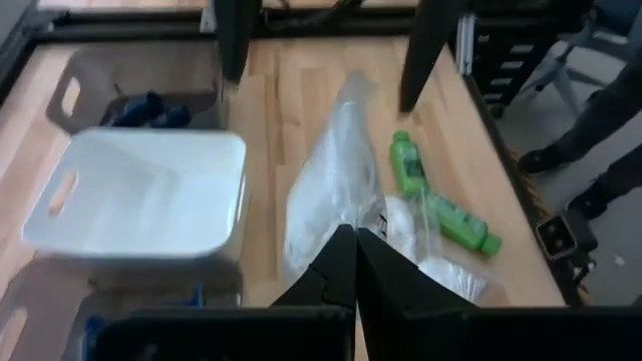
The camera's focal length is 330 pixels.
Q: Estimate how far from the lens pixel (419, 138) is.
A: ~48.0 centimeters
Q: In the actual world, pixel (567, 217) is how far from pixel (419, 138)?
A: ~20.6 centimeters
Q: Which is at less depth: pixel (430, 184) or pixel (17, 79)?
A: pixel (430, 184)
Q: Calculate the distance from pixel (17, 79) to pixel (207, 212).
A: ~41.3 centimeters
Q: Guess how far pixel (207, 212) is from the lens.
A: ~39.6 centimeters
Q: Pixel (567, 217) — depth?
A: ~35.6 centimeters
